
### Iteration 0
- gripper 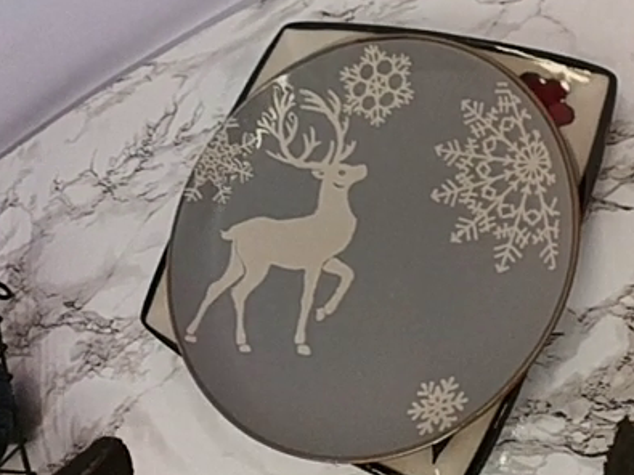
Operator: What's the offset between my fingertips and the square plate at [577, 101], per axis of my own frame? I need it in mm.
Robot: Right by 102 mm / up by 19 mm / forward by 177 mm.

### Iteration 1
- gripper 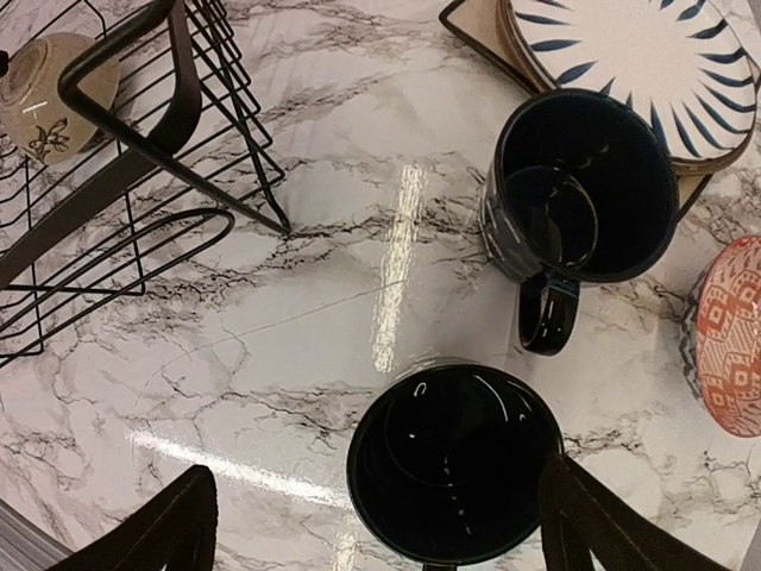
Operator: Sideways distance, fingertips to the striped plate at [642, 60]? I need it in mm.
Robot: Right by 185 mm.
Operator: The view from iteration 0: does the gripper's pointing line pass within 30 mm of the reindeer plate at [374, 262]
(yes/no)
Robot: No.
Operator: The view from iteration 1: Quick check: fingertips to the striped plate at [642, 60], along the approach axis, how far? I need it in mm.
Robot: 190 mm.
